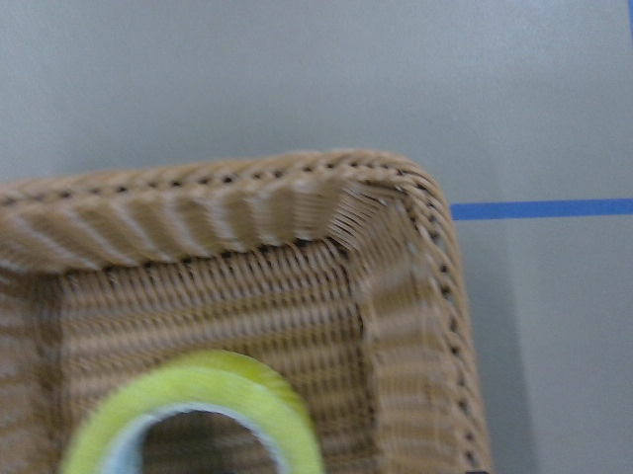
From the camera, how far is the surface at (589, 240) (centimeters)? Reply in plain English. The surface at (589, 240) has a depth from the camera of 30.3 centimeters.
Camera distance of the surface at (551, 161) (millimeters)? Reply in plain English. From the lens, the surface at (551, 161) is about 311 millimeters away.
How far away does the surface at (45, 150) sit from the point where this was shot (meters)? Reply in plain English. Seen from the camera, the surface at (45, 150) lies at a depth of 0.308 meters.
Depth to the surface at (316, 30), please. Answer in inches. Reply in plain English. Looking through the camera, the surface at (316, 30) is about 12.7 inches away.
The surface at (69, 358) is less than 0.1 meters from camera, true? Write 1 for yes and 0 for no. 0
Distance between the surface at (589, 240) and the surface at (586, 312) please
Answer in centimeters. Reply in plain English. distance from the surface at (589, 240) to the surface at (586, 312) is roughly 4.8 centimeters
